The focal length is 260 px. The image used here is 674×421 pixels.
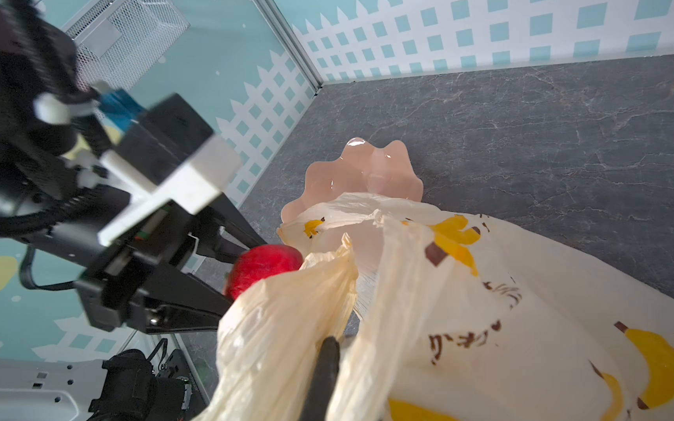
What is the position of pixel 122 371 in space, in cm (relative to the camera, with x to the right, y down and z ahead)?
(-29.9, 21.1, 37.6)

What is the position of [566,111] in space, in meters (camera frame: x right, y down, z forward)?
(0.320, -0.129, 0.358)

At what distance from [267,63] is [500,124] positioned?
0.622m

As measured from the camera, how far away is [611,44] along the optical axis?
14.96 inches

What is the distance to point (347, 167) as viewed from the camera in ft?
1.601

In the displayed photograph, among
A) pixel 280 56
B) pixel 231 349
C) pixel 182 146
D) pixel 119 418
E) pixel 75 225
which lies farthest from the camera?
pixel 280 56

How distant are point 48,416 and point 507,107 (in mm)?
721

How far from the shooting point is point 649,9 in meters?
0.332

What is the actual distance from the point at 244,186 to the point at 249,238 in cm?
61.1

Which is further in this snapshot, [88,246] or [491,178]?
[491,178]

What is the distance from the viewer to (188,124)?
0.128 metres

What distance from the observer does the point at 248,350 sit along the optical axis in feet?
0.283

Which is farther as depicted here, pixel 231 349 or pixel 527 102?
pixel 527 102

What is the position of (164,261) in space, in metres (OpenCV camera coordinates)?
(-0.107, 0.029, 0.166)

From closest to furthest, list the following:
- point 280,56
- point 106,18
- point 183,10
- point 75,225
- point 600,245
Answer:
point 75,225
point 600,245
point 106,18
point 183,10
point 280,56

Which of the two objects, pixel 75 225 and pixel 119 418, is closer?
pixel 75 225

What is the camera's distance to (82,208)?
0.168 meters

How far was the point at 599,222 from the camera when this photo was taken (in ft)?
0.926

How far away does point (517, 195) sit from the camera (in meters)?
0.341

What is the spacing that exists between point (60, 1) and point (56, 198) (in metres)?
0.537

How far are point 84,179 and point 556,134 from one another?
505mm

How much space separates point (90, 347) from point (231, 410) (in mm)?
796

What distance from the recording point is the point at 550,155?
0.342m
